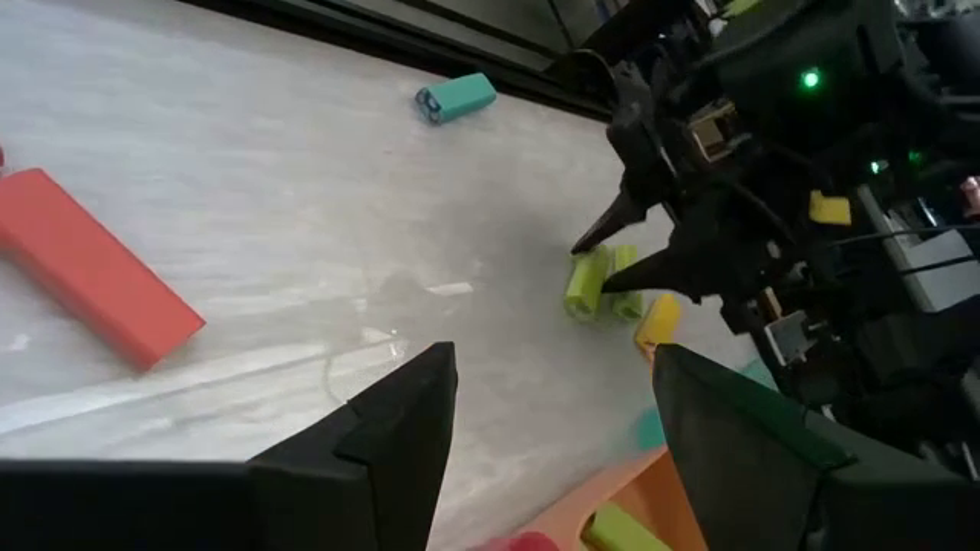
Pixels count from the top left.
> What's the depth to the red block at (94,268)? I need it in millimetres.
~171 mm
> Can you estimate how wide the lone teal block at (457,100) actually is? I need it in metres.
~0.026 m
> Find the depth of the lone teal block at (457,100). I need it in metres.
~0.351 m
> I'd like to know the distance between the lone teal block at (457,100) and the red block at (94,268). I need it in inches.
~9.7 in
